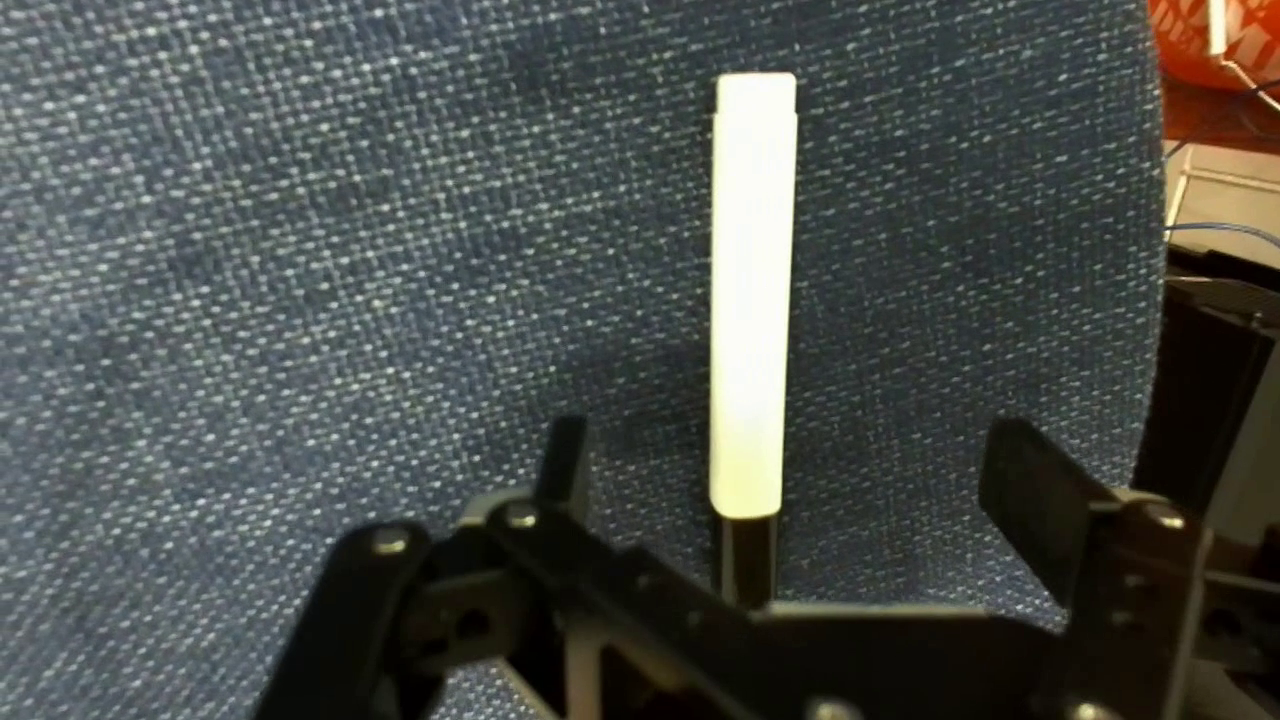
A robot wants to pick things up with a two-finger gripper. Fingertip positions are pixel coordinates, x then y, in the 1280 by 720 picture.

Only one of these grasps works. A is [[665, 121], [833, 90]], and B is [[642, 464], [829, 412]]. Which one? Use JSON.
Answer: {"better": "B", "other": "off_balance"}

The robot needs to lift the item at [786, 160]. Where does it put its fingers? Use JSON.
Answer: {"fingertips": [[664, 356], [814, 347]]}

